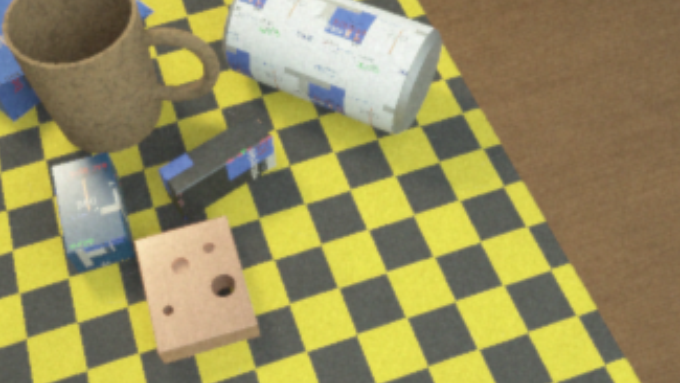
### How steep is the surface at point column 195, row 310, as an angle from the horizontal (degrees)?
0

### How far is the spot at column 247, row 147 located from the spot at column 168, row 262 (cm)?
8.0

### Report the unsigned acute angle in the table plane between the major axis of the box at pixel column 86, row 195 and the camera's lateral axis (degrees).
71

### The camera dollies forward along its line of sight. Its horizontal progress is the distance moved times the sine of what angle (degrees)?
31

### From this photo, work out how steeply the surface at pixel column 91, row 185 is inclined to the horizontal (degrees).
0

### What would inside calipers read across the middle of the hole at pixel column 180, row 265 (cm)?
1.0

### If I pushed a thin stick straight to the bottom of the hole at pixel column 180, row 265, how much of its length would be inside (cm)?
0.4

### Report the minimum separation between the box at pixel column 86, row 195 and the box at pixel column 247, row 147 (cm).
2.6

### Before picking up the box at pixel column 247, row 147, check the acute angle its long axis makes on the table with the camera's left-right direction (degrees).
37

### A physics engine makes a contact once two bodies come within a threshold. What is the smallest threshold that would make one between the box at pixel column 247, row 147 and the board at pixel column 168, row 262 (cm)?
1.4

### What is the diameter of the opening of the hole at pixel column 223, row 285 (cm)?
1.4

